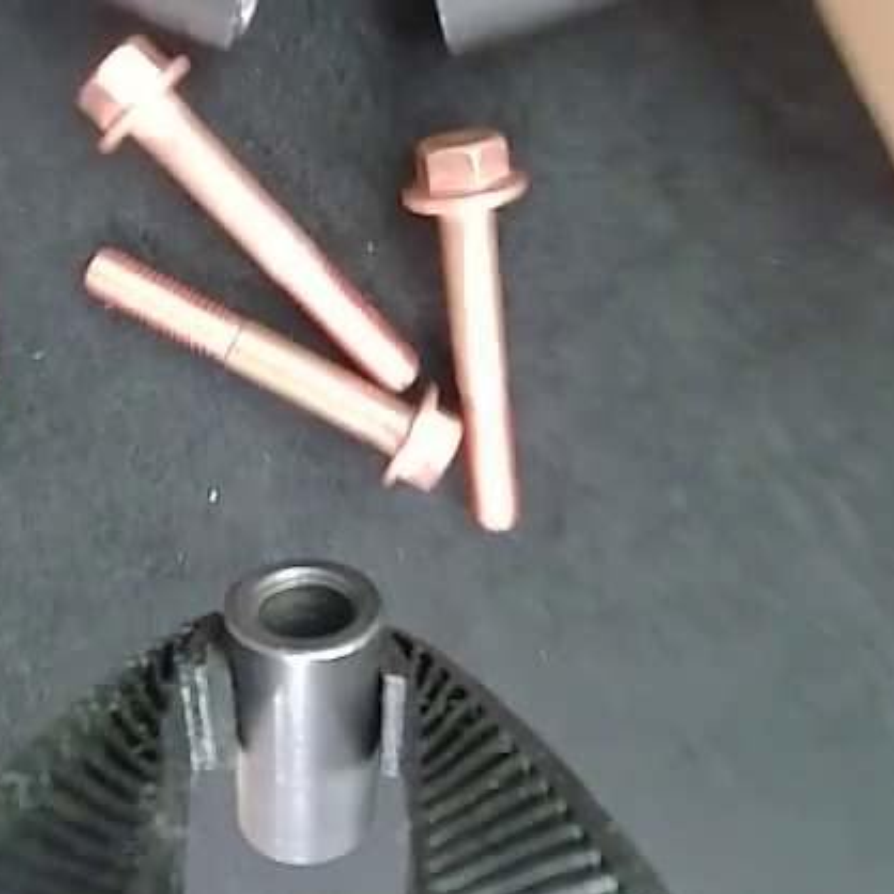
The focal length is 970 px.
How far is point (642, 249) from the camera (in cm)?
18.3
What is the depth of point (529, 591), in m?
0.219
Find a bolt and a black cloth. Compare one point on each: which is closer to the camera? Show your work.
Bolt: pixel (420, 439), depth ~ 19.5 cm
Black cloth: pixel (743, 608), depth ~ 22.0 cm
Compare the depths: 19.5 < 22.0
Answer: bolt
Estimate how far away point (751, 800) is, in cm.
24.6
